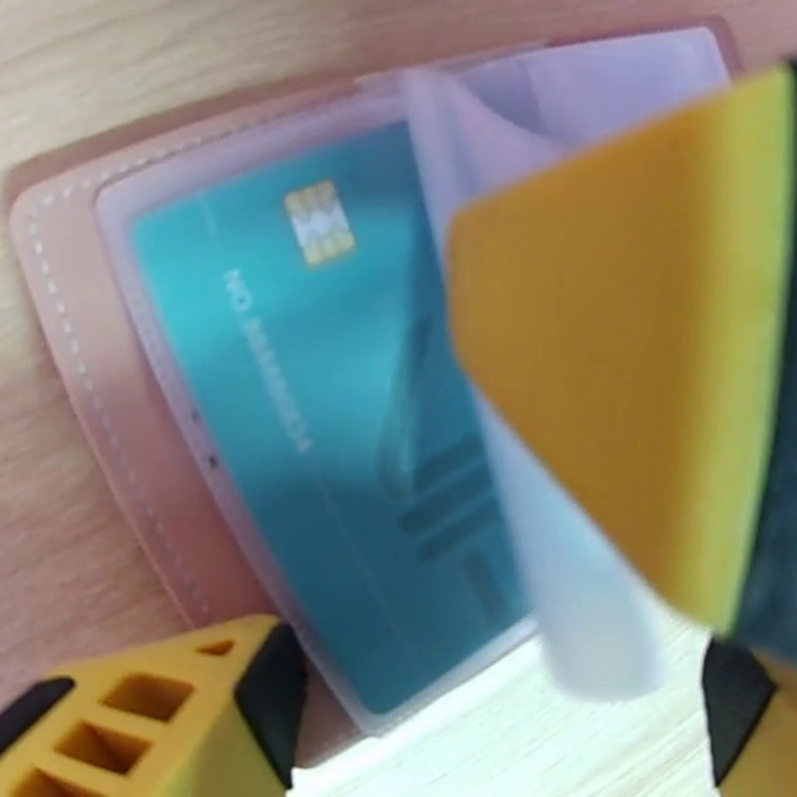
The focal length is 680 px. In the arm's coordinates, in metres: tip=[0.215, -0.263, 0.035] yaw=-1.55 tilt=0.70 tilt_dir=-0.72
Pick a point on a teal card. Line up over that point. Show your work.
Teal card: at (290, 276)
Spot straight below the gripper: (439, 603)
Offset right in the picture ≈ -0.025 m
Offset up in the picture ≈ 0.057 m
Picture right, in the arm's axes = (cos(yaw), sin(yaw)) = (cos(-1.55), sin(-1.55)) = (0.021, -1.000)
Picture up, in the arm's axes = (-sin(yaw), cos(yaw)) = (1.000, 0.021)
Move = offset right × picture right + offset up × picture up = -0.025 × (0.021, -1.000) + 0.057 × (1.000, 0.021) = (0.056, 0.026) m
New position = tip + move = (0.215, -0.263) + (0.056, 0.026) = (0.271, -0.237) m
Length of the move = √(0.056² + 0.026²) = 0.062 m
Lined up before moving (within 0.02 m)? 0.062 ≥ 0.02, so no
